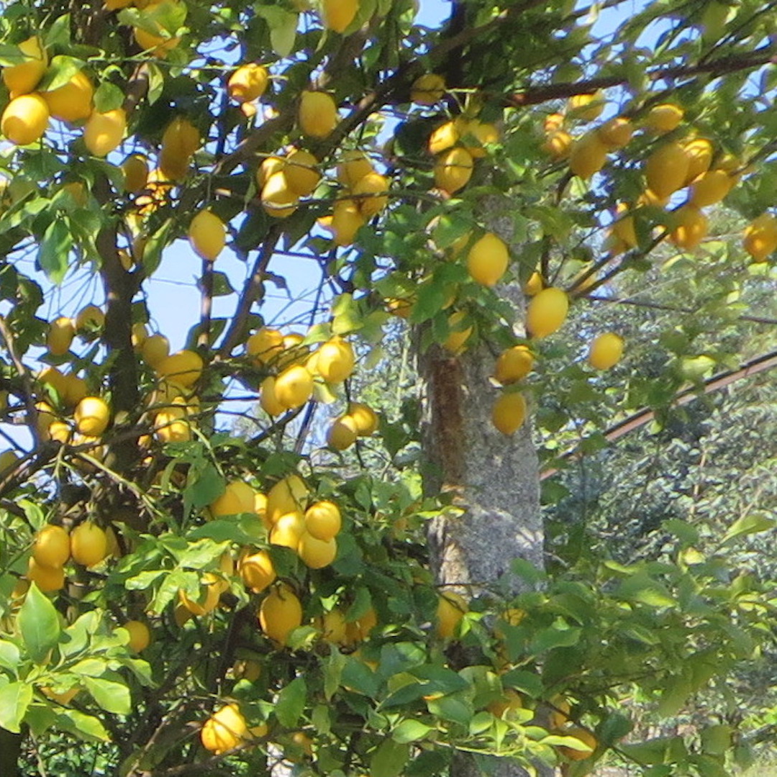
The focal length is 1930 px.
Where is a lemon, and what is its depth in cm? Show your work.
Location: (280, 614)
Edge pixels: (275, 642), (284, 583)
Apparent size = √((284 - 275)² + (642 - 583)²) = 60 px
Actual size ≈ 9.3 cm
Distance = focal length × actual size / apparent size = 1930 × 9.3 / 60 = 299.1 cm
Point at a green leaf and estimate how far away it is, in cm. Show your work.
Location: (38, 625)
Edge pixels: (34, 583), (42, 662)
Apparent size = √((42 - 34)² + (662 - 583)²) = 79 px
Actual size ≈ 9.5 cm
Distance = focal length × actual size / apparent size = 1930 × 9.5 / 79 = 232.1 cm
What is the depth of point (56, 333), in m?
3.277
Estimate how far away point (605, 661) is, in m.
2.918
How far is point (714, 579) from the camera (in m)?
2.925
